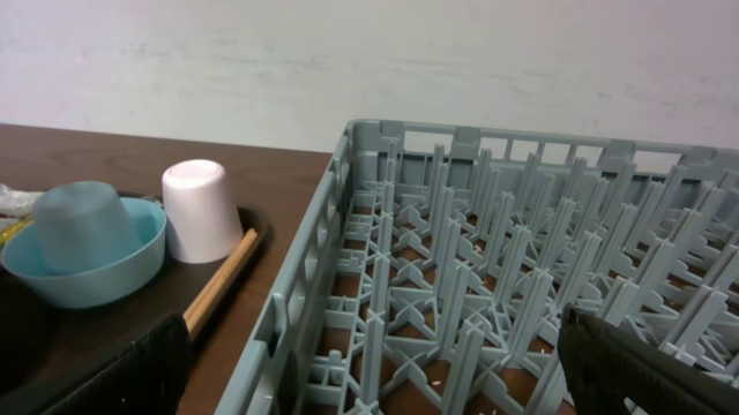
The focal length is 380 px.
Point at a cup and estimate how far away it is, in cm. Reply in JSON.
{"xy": [203, 224], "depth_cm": 34.4}
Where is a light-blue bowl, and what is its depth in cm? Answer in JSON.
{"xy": [88, 288], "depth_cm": 28.7}
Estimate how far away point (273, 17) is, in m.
0.529
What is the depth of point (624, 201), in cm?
46.5
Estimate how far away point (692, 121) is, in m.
0.526
